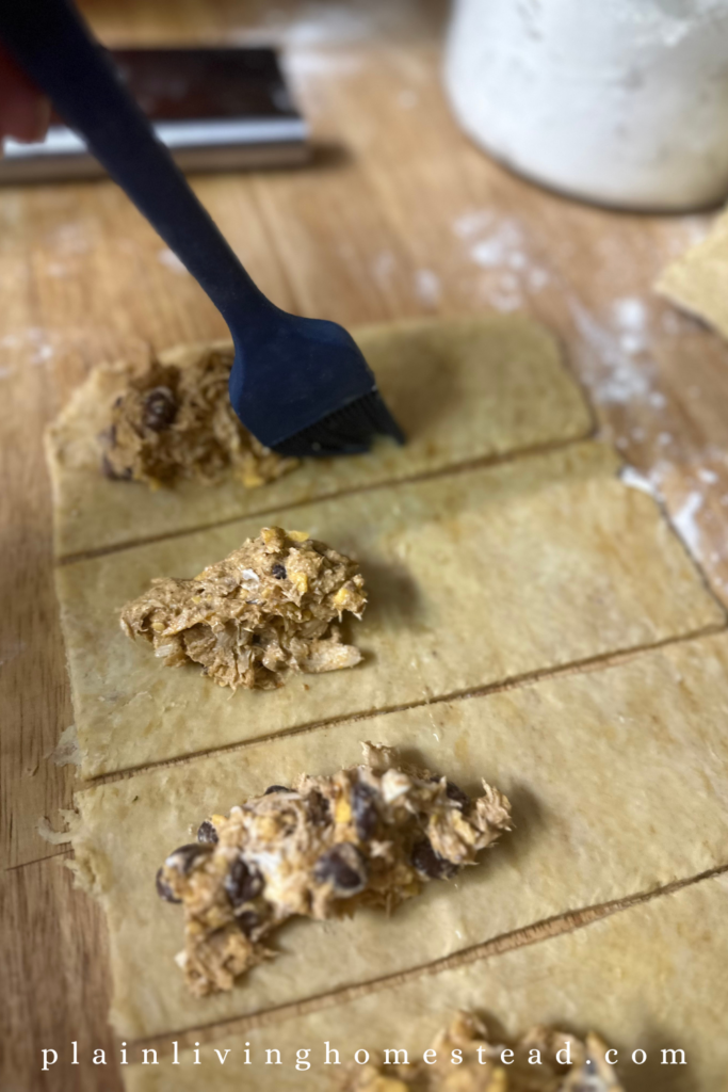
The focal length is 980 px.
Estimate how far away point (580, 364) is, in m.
0.324
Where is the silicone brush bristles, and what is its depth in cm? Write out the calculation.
Location: (344, 430)
Edges: (278, 452), (391, 414)
Size in the image = sqrt((391 - 278)**2 + (452 - 414)**2) = 119 px
Real size ~ 3.3 cm
Depth = focal length * real size / size in the image = 980 * 3.3 / 119 = 27.2 cm
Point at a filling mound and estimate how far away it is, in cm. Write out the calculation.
Location: (320, 858)
Edges: (185, 911), (497, 789)
Size in the image = sqrt((497 - 185)**2 + (911 - 789)**2) = 335 px
Real size ~ 7.5 cm
Depth = focal length * real size / size in the image = 980 * 7.5 / 335 = 21.9 cm
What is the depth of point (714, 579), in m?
0.285
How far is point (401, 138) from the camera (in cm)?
38.4
